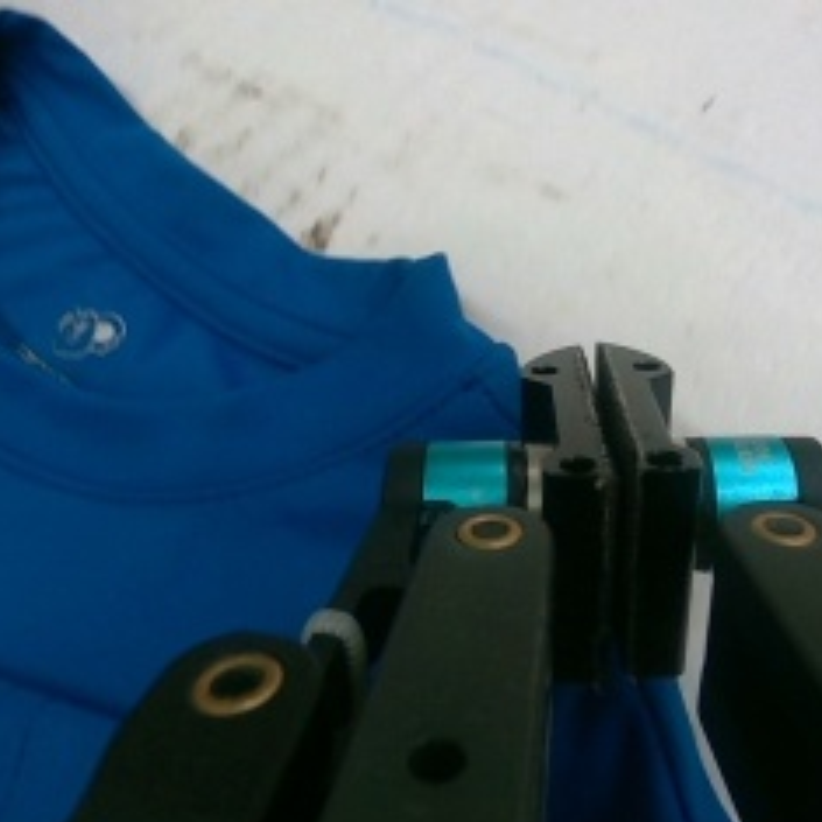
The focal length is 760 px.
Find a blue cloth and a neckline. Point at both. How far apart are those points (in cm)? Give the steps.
Blue cloth: at (99, 390), depth: about 12.7 cm
Neckline: at (124, 445), depth: about 12.2 cm
Offset across the image: about 1.1 cm
Depth offset = 12.7 - 12.2 = 0.5 cm
Straight-line distance = sqrt(offset across the image^2 + depth offset^2) = sqrt(1.1^2 + 0.5^2) = 1.2 cm
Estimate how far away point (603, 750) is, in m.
0.086
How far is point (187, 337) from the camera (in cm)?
13.2
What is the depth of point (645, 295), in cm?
13.5
